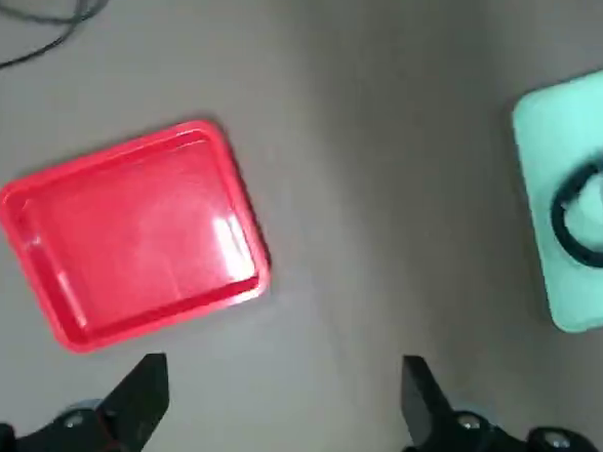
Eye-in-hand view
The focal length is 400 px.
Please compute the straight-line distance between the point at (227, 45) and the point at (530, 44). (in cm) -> 42.6cm
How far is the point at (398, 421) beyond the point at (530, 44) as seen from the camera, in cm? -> 8.7cm
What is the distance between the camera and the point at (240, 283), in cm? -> 59.5cm
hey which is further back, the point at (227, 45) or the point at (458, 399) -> the point at (458, 399)
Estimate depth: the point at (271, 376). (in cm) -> 62.6cm
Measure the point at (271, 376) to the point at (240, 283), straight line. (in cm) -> 16.2cm
